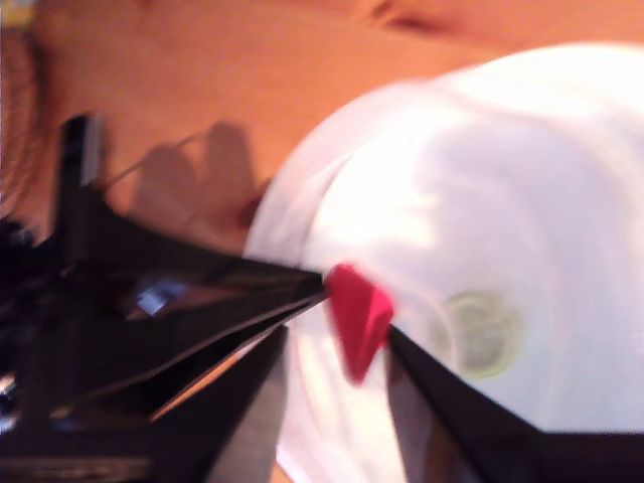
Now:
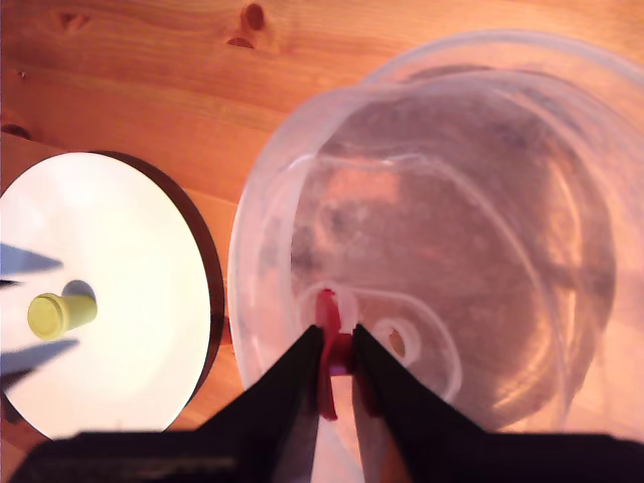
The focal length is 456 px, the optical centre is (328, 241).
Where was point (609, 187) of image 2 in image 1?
out of view
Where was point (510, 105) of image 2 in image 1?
out of view
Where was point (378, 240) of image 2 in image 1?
out of view
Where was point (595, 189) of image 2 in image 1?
out of view
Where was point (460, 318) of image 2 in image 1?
out of view
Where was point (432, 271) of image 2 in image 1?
out of view
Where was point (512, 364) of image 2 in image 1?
out of view
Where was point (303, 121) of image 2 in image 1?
out of view
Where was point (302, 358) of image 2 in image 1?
on the gripper
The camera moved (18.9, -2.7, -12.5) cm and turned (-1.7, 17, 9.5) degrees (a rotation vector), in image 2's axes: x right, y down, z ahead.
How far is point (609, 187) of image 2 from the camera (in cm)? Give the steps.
In image 1: out of view, so can't triangulate
Depth ≈ 22.9 cm
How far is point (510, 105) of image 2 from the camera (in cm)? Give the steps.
In image 1: out of view, so can't triangulate
Depth ≈ 24.0 cm
